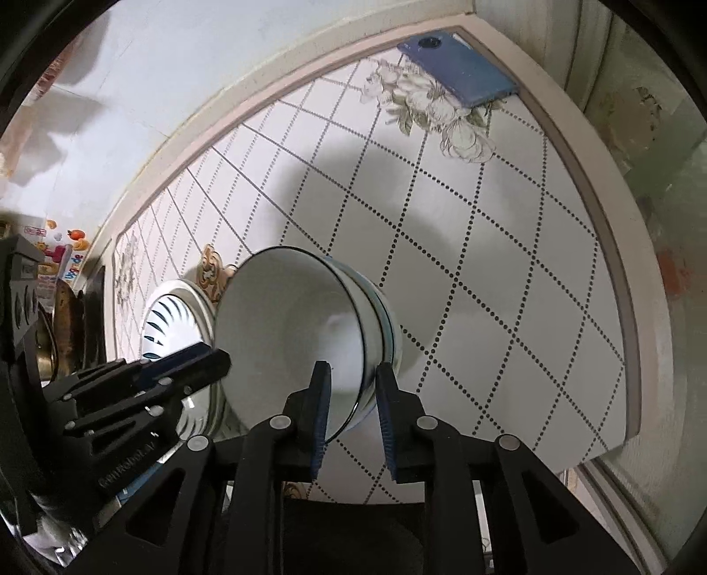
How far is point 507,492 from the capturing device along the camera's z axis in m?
0.05

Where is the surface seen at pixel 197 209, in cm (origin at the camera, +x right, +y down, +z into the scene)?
(-22.5, -13.0, 33.2)

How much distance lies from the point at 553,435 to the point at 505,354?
85 mm

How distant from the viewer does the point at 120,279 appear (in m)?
0.45

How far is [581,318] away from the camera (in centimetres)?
15.9

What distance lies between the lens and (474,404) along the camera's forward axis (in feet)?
0.61

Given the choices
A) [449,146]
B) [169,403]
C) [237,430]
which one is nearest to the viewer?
[169,403]

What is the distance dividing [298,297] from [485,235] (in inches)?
5.85

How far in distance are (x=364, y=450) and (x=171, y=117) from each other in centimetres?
54.7

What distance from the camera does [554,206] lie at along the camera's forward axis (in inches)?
6.78

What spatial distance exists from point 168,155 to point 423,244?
19.31 inches

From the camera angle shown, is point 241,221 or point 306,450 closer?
point 306,450

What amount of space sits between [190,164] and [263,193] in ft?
0.73

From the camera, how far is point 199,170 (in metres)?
0.35

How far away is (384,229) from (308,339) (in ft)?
0.38

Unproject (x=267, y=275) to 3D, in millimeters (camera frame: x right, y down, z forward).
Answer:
(-49, -14, 150)

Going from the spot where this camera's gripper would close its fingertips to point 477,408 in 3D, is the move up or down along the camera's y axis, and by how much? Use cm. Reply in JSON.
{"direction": "down", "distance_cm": 4.7}

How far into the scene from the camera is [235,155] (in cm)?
31.4

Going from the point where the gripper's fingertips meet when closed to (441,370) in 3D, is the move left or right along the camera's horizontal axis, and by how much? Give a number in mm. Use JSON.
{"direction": "right", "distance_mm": 66}

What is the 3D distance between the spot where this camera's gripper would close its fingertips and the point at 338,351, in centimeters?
3.6

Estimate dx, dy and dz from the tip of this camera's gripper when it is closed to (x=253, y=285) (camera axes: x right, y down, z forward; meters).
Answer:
(-0.059, -0.045, 0.022)

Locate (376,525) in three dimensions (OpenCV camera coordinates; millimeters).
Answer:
(21, 213, 194)

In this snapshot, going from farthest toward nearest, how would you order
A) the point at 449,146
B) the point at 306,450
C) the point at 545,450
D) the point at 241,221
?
the point at 241,221 > the point at 449,146 > the point at 545,450 > the point at 306,450

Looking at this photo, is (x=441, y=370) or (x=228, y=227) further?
(x=228, y=227)

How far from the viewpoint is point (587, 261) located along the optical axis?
0.522 ft

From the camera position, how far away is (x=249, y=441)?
0.213 feet
